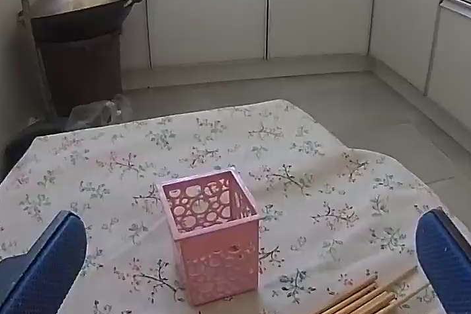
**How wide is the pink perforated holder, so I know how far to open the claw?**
About 0.071 metres across.

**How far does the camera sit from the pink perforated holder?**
Roughly 0.388 metres.

